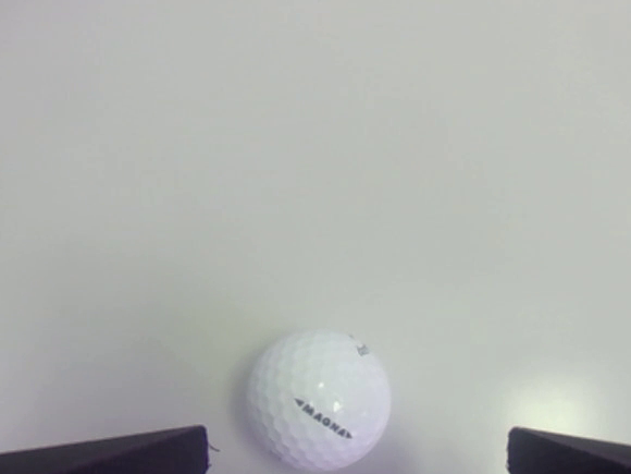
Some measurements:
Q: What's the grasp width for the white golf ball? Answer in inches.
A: 1.6 inches.
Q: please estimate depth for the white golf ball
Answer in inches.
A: 5.3 inches.
